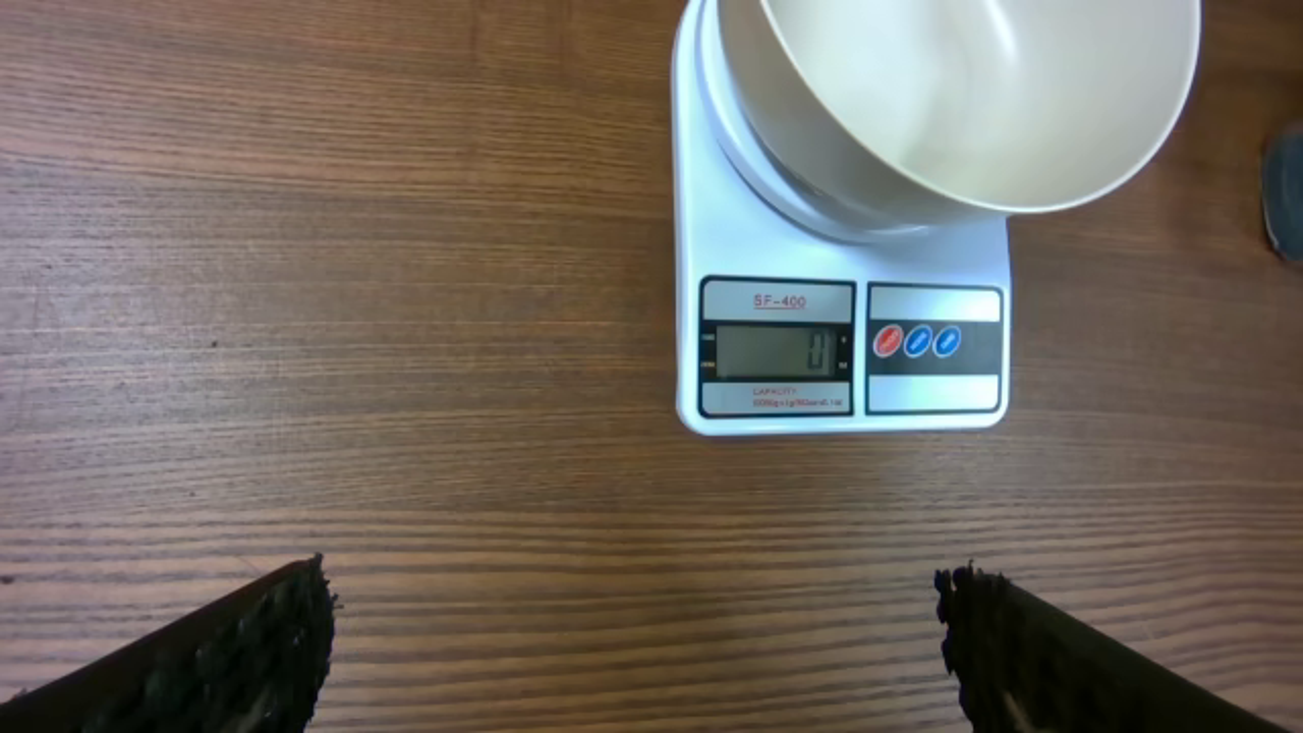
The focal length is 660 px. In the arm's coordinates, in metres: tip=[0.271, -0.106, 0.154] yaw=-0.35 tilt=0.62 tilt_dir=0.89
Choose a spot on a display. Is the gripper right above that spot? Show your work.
Display: at (758, 349)
Spot straight below the gripper: (552, 504)
Gap right in the picture: about 0.078 m
Gap up in the picture: about 0.061 m
Picture right, in the arm's axes = (cos(yaw), sin(yaw)) = (cos(-0.35), sin(-0.35)) = (0.939, -0.343)
Picture up, in the arm's axes = (-sin(yaw), cos(yaw)) = (0.343, 0.939)
Move = gap right * picture right + gap up * picture up = 0.078 * (0.939, -0.343) + 0.061 * (0.343, 0.939) = (0.094, 0.031) m
Target = tip + move = (0.271, -0.106) + (0.094, 0.031) = (0.365, -0.075) m
Distance to move = sqrt(0.094^2 + 0.031^2) = 0.099 m
Lined up (within 0.02 m)? 0.099 >= 0.02, so no
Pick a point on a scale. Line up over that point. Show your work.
Scale: at (843, 304)
Spot straight below the gripper: (552, 504)
Gap right in the picture: about 0.114 m
Gap up in the picture: about 0.081 m
Picture right, in the arm's axes = (cos(yaw), sin(yaw)) = (cos(-0.35), sin(-0.35)) = (0.939, -0.343)
Picture up, in the arm's axes = (-sin(yaw), cos(yaw)) = (0.343, 0.939)
Move = gap right * picture right + gap up * picture up = 0.114 * (0.939, -0.343) + 0.081 * (0.343, 0.939) = (0.135, 0.037) m
Target = tip + move = (0.271, -0.106) + (0.135, 0.037) = (0.406, -0.069) m
Distance to move = sqrt(0.135^2 + 0.037^2) = 0.140 m
Lined up before the move (within 0.02 m)? 0.140 >= 0.02, so no
